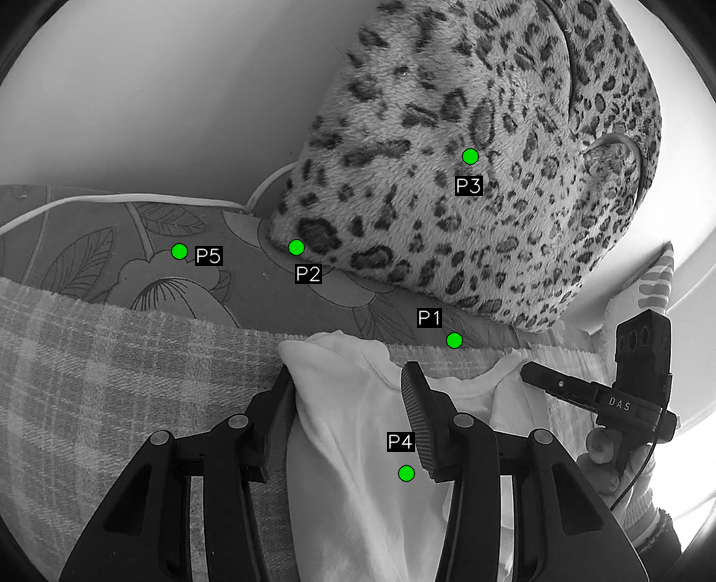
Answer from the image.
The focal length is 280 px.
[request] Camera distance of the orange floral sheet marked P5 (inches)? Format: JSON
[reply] {"answer_in": 5.2}
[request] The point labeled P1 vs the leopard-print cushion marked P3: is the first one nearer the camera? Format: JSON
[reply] {"answer": false}
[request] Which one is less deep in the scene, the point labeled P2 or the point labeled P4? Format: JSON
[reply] {"answer": "point labeled P4"}
